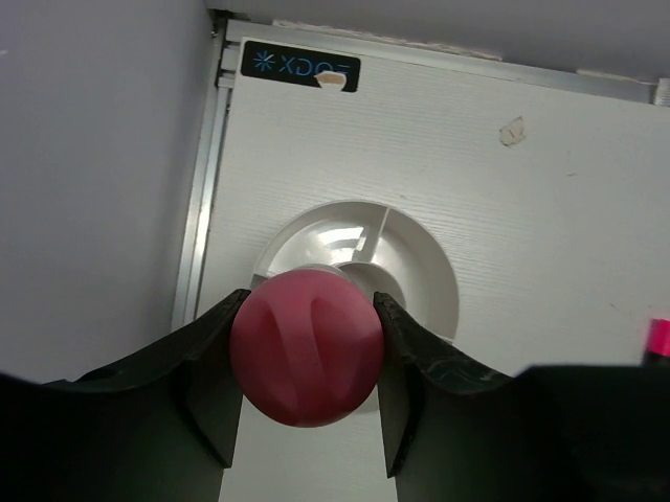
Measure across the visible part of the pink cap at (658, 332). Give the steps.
True size ≈ 3.2 cm
Edge pixels: (658, 319), (658, 354)
Size in pixels = 354 − 319 = 35 px
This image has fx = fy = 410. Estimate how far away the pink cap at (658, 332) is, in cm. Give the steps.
Distance = focal length × true size ÷ size in pixels = 410 × 3.2 ÷ 35 = 37.5 cm
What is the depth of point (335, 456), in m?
0.372
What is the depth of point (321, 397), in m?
0.102
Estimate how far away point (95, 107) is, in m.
0.237
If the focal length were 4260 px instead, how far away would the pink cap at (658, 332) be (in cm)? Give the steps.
Distance = focal length × true size ÷ size in pixels = 4260 × 3.2 ÷ 35 = 389.5 cm
